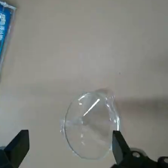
1. So how far away from us is the point at (25, 142) in this picture?
a) 9.4 cm
b) 13.3 cm
c) 26.8 cm
d) 18.9 cm
b) 13.3 cm
2. Estimate the distance that separates the brown table seen at (71, 37) and the point at (110, 27).
a) 3.7 cm
b) 8.0 cm
c) 38.0 cm
d) 17.4 cm
b) 8.0 cm
3. Along the viewing direction, how far away is the brown table seen at (71, 37)?
a) 29.8 cm
b) 46.0 cm
a) 29.8 cm
4. I want to know how far the point at (167, 48) is from the camera.
a) 101.5 cm
b) 49.1 cm
c) 11.5 cm
d) 23.8 cm
d) 23.8 cm
5. Work out how far the point at (111, 151) is from the camera's viewpoint.
a) 15.6 cm
b) 30.0 cm
b) 30.0 cm
